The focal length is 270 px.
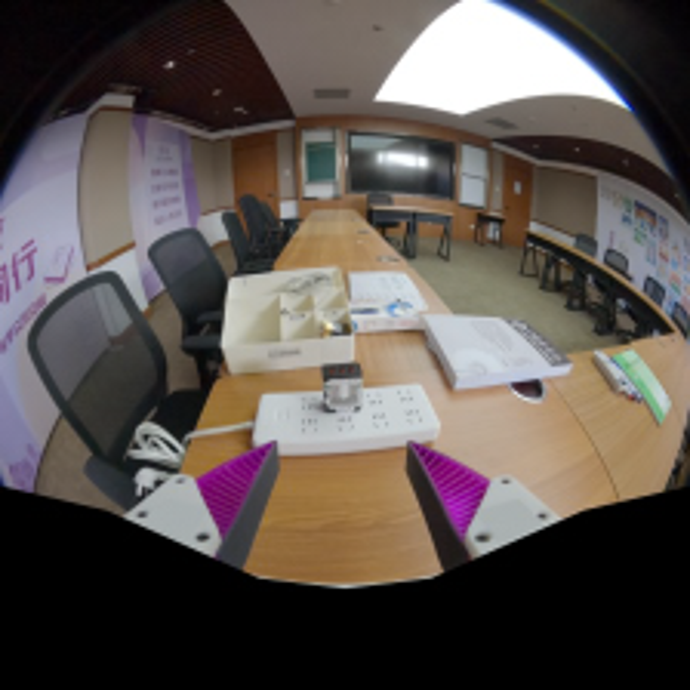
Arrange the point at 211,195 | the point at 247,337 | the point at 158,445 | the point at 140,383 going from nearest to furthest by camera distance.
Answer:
1. the point at 158,445
2. the point at 247,337
3. the point at 140,383
4. the point at 211,195

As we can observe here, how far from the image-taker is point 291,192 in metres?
4.609

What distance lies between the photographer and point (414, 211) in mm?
3320

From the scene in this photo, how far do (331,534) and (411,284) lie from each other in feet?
2.133

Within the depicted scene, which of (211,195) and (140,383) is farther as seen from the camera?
(211,195)

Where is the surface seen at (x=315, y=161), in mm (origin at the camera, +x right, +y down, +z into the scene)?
(-565, -3462, 4246)

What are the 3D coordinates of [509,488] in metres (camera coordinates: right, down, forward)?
(0.068, 0.060, 0.083)

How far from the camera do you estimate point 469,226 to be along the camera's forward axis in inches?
204.04

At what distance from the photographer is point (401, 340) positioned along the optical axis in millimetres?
512

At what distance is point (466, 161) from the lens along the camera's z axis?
434.2 cm

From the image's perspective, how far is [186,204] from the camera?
308.3cm

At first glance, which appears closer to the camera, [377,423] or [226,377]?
[377,423]

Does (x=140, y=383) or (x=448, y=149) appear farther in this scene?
(x=448, y=149)

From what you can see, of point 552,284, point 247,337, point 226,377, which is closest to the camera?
point 226,377

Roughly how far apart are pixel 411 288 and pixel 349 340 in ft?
1.176

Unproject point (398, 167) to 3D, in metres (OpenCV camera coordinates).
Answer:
(1.051, -3.465, 4.406)

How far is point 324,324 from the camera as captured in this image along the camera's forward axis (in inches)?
17.17

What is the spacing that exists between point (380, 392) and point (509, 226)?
22.925 ft

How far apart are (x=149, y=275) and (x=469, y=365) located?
10.585ft

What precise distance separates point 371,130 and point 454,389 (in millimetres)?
5446

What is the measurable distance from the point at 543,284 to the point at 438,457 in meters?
4.102

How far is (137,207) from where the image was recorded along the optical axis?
191.3cm

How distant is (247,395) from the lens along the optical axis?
1.242 feet
